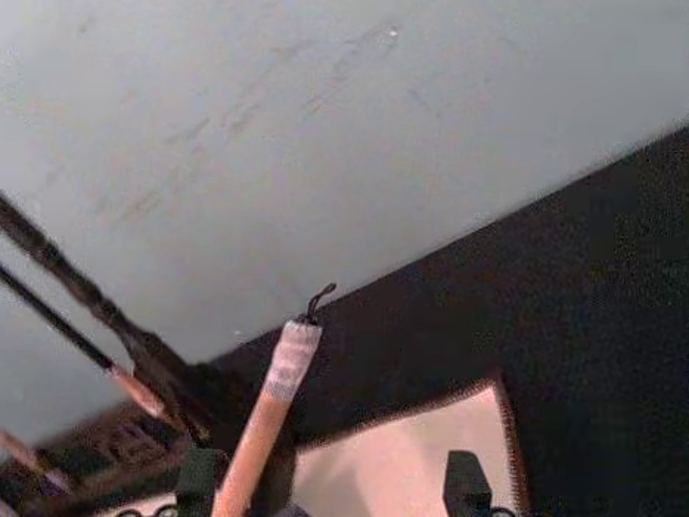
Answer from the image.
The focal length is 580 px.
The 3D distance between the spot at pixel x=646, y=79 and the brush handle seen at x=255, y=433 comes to thirty-three centimetres.
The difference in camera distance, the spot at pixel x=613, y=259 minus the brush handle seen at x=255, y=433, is eleven centimetres.
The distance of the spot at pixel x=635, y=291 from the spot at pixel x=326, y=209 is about twenty-two centimetres.
